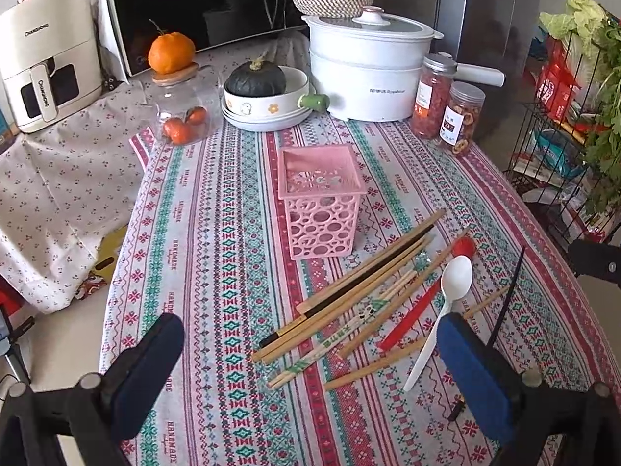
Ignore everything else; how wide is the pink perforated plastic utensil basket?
2.7 in.
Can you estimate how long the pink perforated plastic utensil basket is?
4.6 in.
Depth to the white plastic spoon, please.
11.8 in.
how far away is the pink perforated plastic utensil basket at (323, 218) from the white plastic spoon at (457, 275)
6.3 in.
